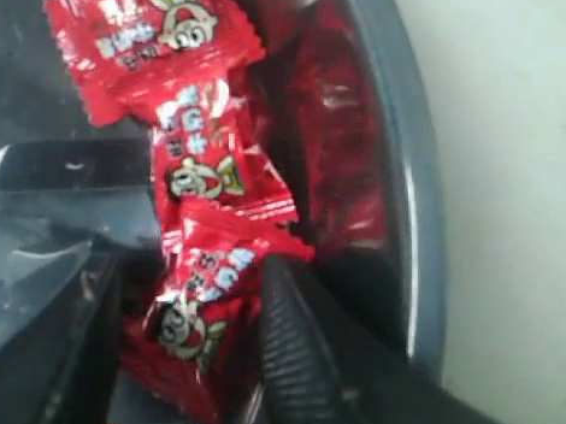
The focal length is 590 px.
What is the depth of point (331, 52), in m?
0.107
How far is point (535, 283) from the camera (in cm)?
14.5
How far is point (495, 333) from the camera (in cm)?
14.3
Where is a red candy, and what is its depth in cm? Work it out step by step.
Location: (190, 349)
Opposite edges: (167, 400), (253, 222)
Size in the image = sqrt((253 - 167)**2 + (400 - 222)**2) = 198 px
Real size ~ 3.8 cm
Distance from the camera = focal length * real size / size in the image = 590 * 3.8 / 198 = 11.3 cm
